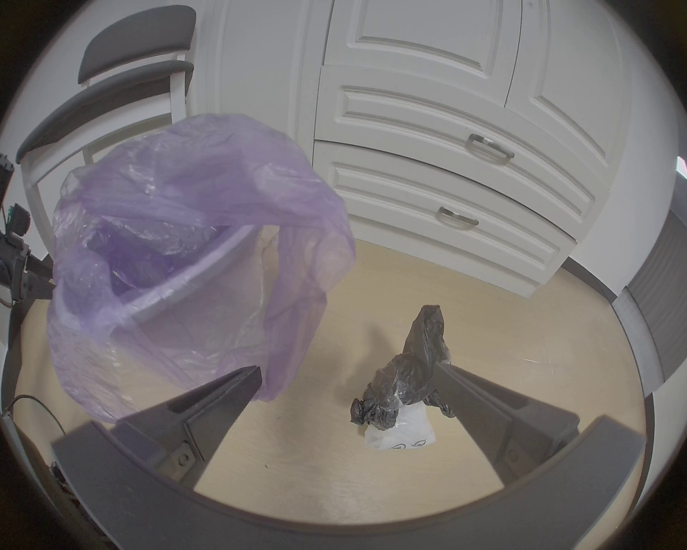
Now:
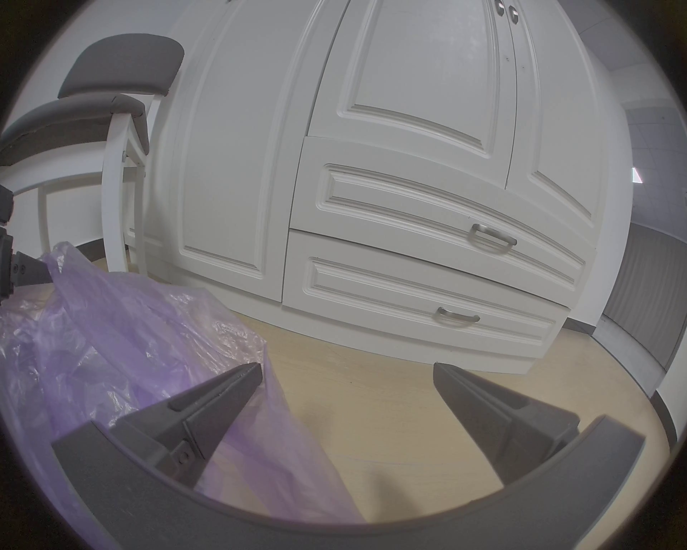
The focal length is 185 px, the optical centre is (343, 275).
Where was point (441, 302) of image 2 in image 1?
[443, 202]
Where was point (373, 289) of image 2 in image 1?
[384, 187]
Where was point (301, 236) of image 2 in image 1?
[324, 145]
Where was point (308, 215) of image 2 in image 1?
[329, 127]
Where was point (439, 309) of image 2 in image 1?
[441, 209]
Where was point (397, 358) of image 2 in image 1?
[406, 253]
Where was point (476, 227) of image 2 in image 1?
[474, 137]
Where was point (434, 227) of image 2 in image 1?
[435, 135]
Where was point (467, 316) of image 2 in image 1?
[467, 218]
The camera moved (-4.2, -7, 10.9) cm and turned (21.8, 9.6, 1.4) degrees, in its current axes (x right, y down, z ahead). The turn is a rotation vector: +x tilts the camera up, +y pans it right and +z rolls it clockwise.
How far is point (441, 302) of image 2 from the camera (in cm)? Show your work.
Match in image 1: (443, 202)
Lens distortion: too large to triangulate
Depth ≈ 36.8 cm
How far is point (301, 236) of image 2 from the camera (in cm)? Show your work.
Match in image 1: (324, 145)
Lens distortion: too large to triangulate
Depth ≈ 36.4 cm
